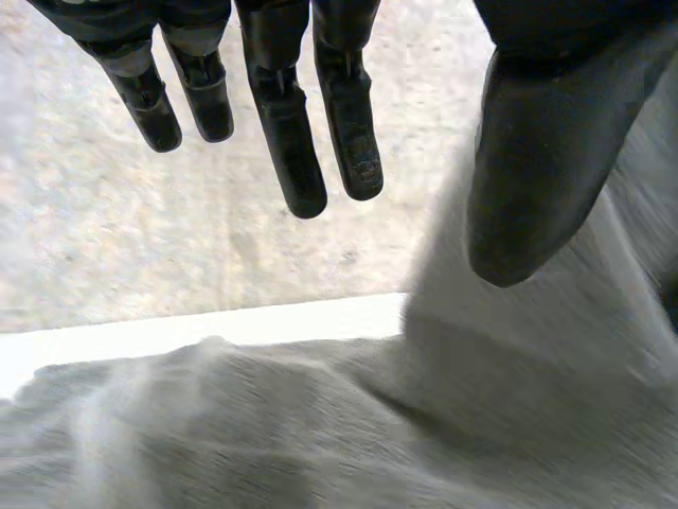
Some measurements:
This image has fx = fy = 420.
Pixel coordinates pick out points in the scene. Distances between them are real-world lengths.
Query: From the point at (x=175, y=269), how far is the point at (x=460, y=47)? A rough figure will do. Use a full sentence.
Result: distance from the point at (x=175, y=269) to the point at (x=460, y=47) is roughly 65cm
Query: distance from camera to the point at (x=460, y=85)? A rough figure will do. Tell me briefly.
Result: The point at (x=460, y=85) appears at a camera distance of 78cm.
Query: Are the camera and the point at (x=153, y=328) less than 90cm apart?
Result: yes
